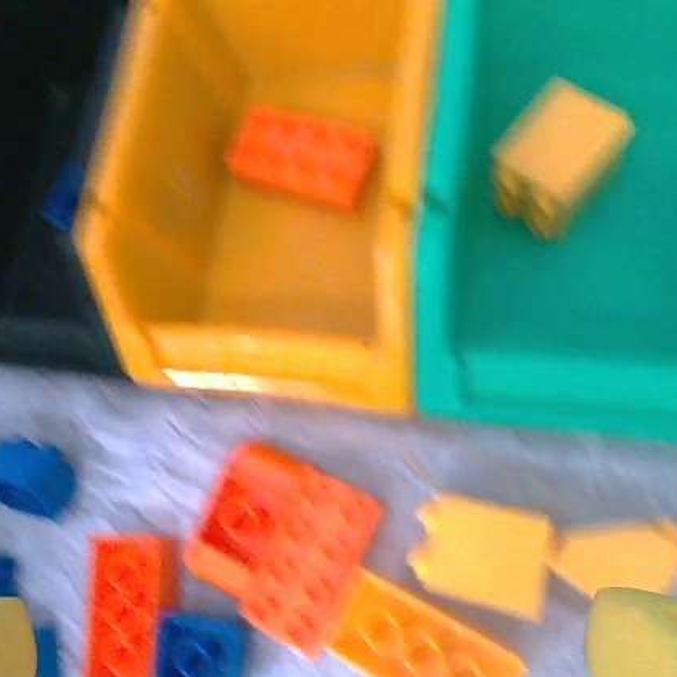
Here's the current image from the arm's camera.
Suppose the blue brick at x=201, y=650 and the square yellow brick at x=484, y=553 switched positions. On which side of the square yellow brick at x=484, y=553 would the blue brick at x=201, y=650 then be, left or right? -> Right
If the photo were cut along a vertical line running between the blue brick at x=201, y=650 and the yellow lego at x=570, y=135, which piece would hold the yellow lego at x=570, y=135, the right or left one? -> Right
